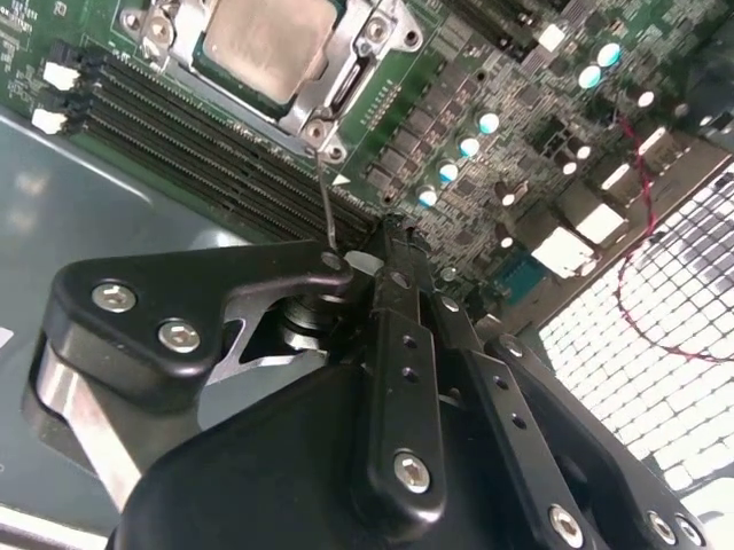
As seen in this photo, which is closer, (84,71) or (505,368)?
(505,368)

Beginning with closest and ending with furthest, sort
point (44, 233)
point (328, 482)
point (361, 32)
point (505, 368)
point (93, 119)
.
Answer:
point (328, 482) → point (505, 368) → point (361, 32) → point (93, 119) → point (44, 233)

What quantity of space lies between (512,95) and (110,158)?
179mm

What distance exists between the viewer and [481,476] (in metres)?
0.075

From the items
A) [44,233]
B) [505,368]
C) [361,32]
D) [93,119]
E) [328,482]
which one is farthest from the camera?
[44,233]

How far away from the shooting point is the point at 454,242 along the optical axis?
226 millimetres

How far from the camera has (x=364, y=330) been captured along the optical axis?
4.04 inches

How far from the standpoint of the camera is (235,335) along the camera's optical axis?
9.2cm

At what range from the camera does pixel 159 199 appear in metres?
0.212

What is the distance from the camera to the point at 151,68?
184 millimetres

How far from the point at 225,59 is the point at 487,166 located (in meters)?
0.119

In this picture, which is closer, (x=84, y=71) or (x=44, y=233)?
(x=84, y=71)

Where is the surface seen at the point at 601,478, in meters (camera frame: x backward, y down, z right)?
(-0.085, 0.039, 0.045)

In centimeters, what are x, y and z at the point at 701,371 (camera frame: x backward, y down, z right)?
(-13.6, 3.0, 10.2)

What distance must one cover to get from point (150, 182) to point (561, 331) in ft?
0.648

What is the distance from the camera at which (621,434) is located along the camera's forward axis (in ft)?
0.488

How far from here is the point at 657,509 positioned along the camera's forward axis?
78 mm

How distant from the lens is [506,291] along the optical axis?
235mm

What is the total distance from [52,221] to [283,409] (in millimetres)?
196

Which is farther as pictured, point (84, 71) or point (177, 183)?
point (177, 183)

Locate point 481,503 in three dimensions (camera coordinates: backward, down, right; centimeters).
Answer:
(-7.0, 3.6, 1.8)

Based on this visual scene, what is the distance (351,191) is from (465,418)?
14.5 cm

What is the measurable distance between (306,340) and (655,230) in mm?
148
